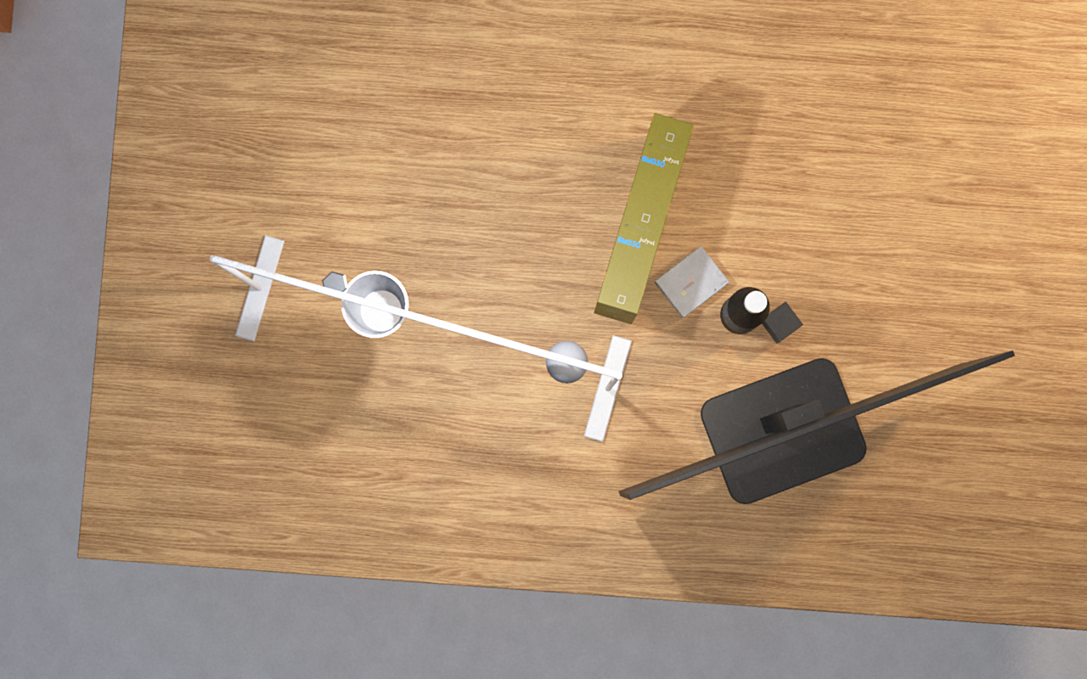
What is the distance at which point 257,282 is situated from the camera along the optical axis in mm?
2945

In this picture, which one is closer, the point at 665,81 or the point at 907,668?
the point at 665,81

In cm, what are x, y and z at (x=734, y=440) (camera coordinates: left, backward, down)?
(-28.8, -293.0, 15.2)

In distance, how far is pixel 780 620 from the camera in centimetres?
367.3

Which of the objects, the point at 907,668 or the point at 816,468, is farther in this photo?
the point at 907,668

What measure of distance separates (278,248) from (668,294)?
598 millimetres

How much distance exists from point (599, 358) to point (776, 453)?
305 millimetres

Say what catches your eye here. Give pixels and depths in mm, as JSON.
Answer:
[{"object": "box", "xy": [644, 218], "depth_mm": 2762}, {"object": "monitor", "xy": [802, 454], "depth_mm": 2929}]

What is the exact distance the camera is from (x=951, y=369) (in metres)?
2.705

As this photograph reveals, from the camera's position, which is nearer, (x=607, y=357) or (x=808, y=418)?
(x=808, y=418)

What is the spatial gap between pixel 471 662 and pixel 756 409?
39.47 inches

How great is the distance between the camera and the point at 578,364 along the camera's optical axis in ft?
8.270

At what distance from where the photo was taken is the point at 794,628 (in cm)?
367.2

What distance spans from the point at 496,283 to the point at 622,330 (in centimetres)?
20.6

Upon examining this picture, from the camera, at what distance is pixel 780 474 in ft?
9.602

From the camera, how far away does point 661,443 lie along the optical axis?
2.940 meters

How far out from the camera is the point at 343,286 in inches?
100.58

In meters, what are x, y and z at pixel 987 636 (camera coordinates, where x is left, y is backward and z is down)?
(-0.841, -3.670, 0.562)
